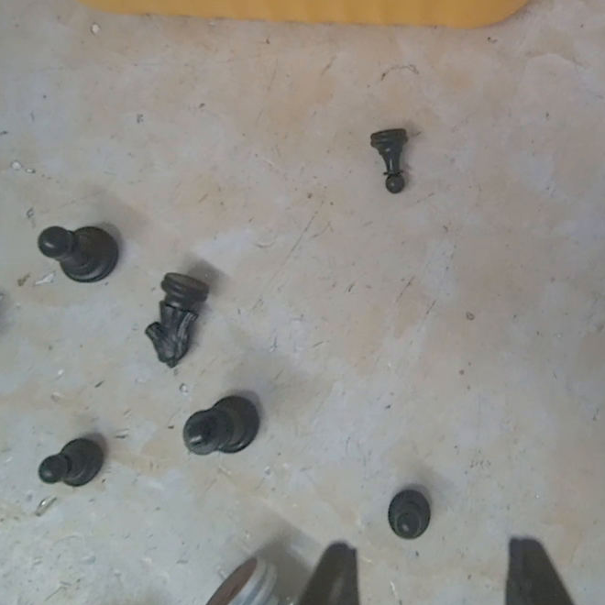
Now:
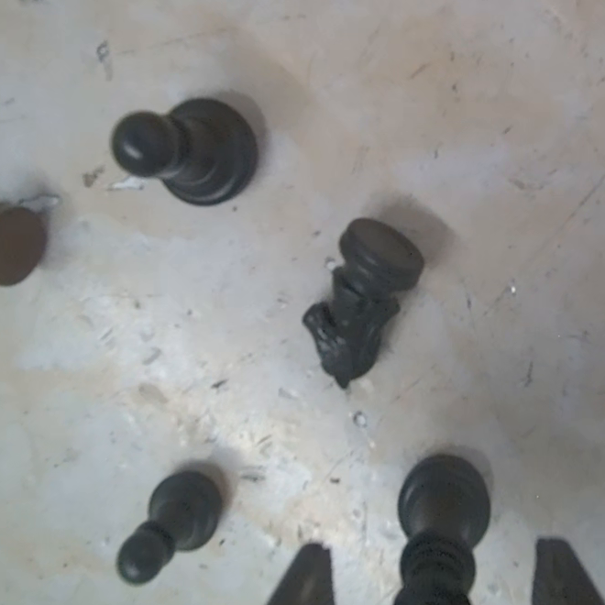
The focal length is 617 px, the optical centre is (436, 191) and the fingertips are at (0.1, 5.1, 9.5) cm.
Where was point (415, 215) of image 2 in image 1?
[206, 270]
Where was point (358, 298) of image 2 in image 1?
[174, 310]
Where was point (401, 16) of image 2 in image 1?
[192, 173]
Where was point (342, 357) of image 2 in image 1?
[169, 348]
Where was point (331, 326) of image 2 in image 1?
[161, 332]
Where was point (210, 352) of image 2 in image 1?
[94, 366]
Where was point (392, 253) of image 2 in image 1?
[192, 283]
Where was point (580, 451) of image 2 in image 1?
[307, 380]
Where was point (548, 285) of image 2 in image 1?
[279, 294]
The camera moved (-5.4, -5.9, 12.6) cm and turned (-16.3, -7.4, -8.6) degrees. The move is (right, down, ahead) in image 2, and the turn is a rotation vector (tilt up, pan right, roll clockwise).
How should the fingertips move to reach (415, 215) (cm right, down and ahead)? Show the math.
Same point in image 1: (206, 270)
Lens distortion: small
Without the rotation = (206, 270) rotated by (16.3, 7.4, 8.6) degrees = (295, 65)
Shift in y = 65 − 215 = -150 px
Pixels from centre = 65 − 191 = -126 px
Depth = (focal length × move down − pixels from centre × move ahead) ÷ shift = (617 × (-5.9) − (-126) × 12.6) ÷ (-150) = (-3640.3 − (-1587.6)) ÷ (-150) = -2052.7 ÷ (-150) = 13.7 cm
Right of the camera = (x − centre x) × depth ÷ focal length = (415 − 436) × 13.7 ÷ 617 = -0.5 cm
Down from the camera = (y − centre y) × depth ÷ focal length = (215 − 191) × 13.7 ÷ 617 = 0.5 cm
Offset = (right, down, depth) − fingertips = (-0.5, 0.5, 13.7) − (0.1, 5.1, 9.5) = (-0.6, -4.6, 4.2) cm
Between the fingers? no
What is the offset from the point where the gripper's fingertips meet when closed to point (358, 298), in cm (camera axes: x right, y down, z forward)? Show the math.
Same point in image 1: (174, 310)
Lens distortion: small
Without the rotation = (174, 310) rotated by (16.3, 7.4, 8.6) degrees = (264, 99)
Shift in y = 99 − 298 = -199 px
Pixels from centre = 99 − 191 = -92 px
Depth = (focal length × move down − pixels from centre × move ahead) ÷ shift = (617 × (-5.9) − (-92) × 12.6) ÷ (-199) = (-3640.3 − (-1159.2)) ÷ (-199) = -2481.1 ÷ (-199) = 12.5 cm
Right of the camera ≈ -1.6 cm
Down from the camera ≈ 2.0 cm
Offset = (right, down, depth) − fingertips = (-1.6, 2.0, 12.5) − (0.1, 5.1, 9.5) = (-1.7, -3.1, 3.0) cm
Between the fingers? no
